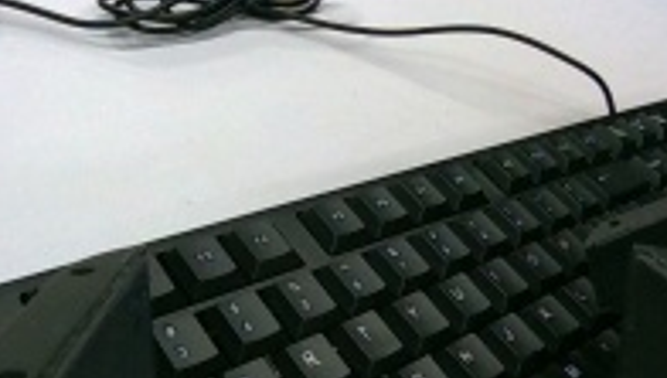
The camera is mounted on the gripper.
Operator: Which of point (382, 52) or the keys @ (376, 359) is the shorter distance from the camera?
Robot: keys @ (376, 359)
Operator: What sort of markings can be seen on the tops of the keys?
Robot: They have small, pale letters and symbols printed on them.
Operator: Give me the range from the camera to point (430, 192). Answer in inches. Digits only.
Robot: 9.9
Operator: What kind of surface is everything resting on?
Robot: A plain white surface
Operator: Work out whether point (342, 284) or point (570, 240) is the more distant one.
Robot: point (570, 240)
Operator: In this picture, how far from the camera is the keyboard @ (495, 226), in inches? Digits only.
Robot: 9.8
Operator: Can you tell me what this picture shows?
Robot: A black computer keyboard with its cable loosely coiled behind it is seen up close, with dark gripper parts at the lower corners.
